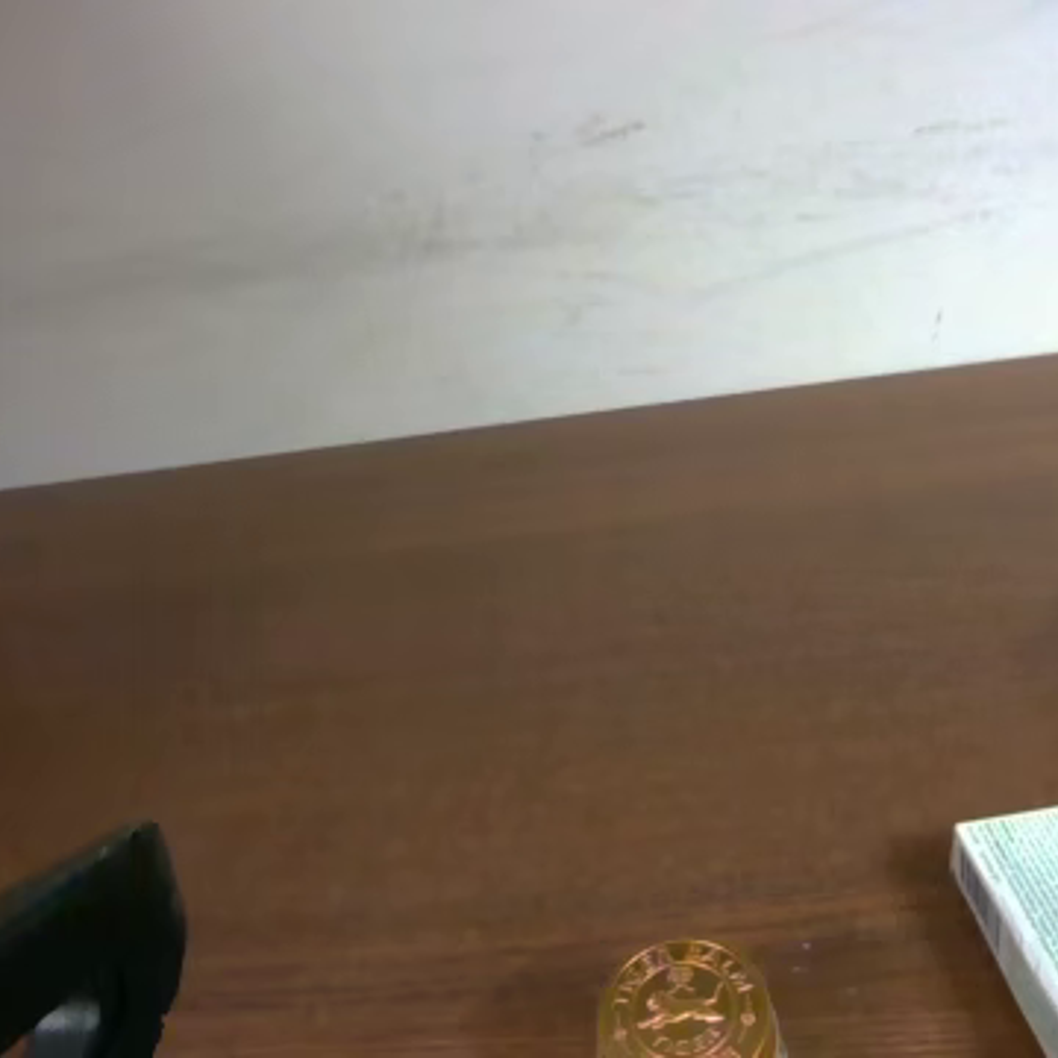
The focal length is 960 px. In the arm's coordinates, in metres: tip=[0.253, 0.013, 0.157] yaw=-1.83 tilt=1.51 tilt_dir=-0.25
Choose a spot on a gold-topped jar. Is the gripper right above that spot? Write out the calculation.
Gold-topped jar: at (689, 997)
Spot straight below the gripper: below the image
Error right in the image ≈ -0.008 m
Error up in the image ≈ 0.063 m
Image right, in the arm's axes = (cos(yaw), sin(yaw)) = (cos(-1.83), sin(-1.83)) = (-0.256, -0.967)
Image up, in the arm's axes = (-sin(yaw), cos(yaw)) = (0.967, -0.256)
Move = error right * image right + error up * image up = -0.008 * (-0.256, -0.967) + 0.063 * (0.967, -0.256) = (0.063, -0.008) m
Target = tip + move = (0.253, 0.013) + (0.063, -0.008) = (0.316, 0.005) m
Length of the move = sqrt(0.063^2 + (-0.008)^2) = 0.064 m
Lined up (within 0.02 m)? 0.064 >= 0.02, so no
